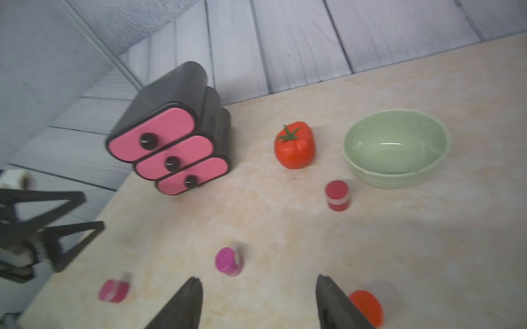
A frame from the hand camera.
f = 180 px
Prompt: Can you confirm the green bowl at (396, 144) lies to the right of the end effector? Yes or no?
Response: yes

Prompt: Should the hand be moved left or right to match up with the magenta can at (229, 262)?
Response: left

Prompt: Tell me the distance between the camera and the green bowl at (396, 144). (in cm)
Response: 27.4 cm

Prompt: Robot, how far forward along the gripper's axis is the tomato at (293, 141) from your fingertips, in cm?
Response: 23.9 cm

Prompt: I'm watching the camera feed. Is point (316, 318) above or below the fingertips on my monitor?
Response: below

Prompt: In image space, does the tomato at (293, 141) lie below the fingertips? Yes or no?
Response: no

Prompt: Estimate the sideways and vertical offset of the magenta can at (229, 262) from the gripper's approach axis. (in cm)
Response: left 4.5 cm, down 13.3 cm

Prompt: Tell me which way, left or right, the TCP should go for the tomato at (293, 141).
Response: right

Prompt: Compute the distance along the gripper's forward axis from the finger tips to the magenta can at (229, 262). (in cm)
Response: 11.9 cm

